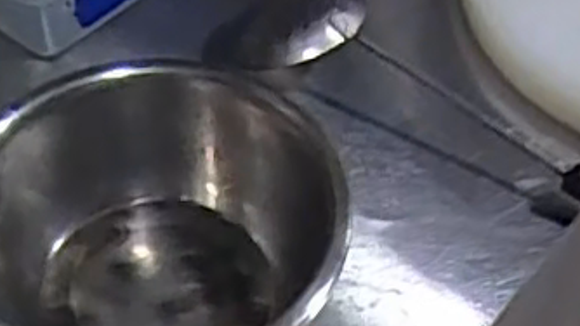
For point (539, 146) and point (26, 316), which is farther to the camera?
point (539, 146)

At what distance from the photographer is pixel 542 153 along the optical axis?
2.784 ft

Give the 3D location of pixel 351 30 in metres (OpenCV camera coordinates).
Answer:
(0.048, -0.105, 0.860)

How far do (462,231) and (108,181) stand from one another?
268 millimetres

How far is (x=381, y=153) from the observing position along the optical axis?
84.6cm

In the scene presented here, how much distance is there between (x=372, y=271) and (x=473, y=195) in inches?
4.33

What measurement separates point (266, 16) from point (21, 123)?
230mm

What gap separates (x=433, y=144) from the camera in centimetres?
85.6

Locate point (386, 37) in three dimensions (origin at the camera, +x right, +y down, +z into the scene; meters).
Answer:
(0.078, -0.102, 0.885)

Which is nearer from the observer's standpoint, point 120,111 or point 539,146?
point 120,111

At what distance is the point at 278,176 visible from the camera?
2.466ft

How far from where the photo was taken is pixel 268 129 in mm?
741

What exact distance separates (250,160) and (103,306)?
148mm

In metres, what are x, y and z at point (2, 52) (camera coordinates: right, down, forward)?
(-0.247, -0.095, 0.910)

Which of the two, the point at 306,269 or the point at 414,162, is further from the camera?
the point at 414,162

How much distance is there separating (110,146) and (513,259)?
306mm

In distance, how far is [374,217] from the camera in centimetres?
81.1

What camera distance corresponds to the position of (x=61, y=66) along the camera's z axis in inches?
36.04

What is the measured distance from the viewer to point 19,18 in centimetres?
88.1

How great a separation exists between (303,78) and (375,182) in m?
0.103

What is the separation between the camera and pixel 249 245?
77.9 centimetres
